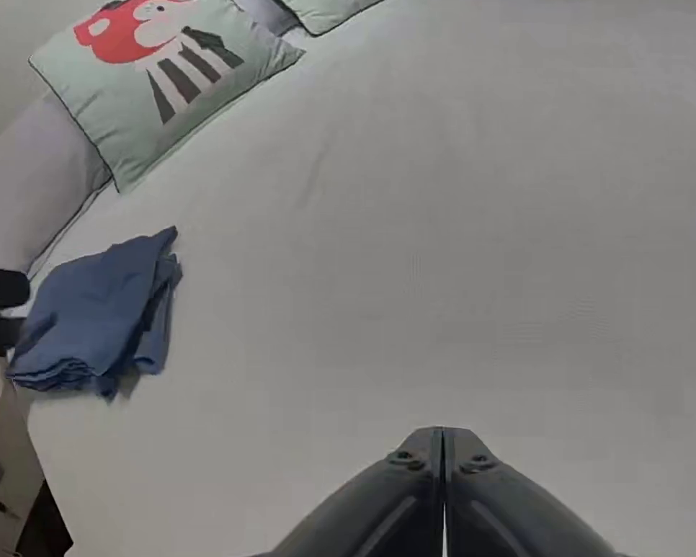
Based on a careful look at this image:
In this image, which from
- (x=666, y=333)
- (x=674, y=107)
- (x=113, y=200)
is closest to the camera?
(x=666, y=333)

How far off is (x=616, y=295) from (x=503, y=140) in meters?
0.18

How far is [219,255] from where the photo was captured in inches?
14.87

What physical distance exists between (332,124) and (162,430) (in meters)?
0.36

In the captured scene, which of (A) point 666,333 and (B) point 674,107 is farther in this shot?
(B) point 674,107

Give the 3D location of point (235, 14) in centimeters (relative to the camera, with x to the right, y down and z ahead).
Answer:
(-24.4, -49.1, 67.2)

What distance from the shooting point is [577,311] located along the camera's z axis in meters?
0.20

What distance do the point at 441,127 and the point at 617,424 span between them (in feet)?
1.00

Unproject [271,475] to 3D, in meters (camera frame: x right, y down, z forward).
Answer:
(-0.048, 0.111, 0.219)

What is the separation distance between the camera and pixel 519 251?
24.1 centimetres

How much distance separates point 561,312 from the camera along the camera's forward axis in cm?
20.3

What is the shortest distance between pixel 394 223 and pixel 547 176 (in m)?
0.12

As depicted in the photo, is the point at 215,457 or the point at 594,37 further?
the point at 594,37

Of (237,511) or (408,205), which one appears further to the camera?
(408,205)

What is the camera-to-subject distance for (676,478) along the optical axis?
125 millimetres

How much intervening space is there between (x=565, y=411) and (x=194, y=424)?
0.23 metres

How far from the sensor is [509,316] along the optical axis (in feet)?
0.71

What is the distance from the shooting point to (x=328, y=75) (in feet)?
1.94

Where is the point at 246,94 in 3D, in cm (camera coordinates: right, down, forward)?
(-19.5, -32.2, 68.5)

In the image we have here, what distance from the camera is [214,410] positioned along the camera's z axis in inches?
10.48

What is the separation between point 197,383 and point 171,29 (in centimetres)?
64.4

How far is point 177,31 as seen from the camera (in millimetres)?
621

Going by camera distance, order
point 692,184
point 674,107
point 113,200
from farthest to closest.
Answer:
1. point 113,200
2. point 674,107
3. point 692,184
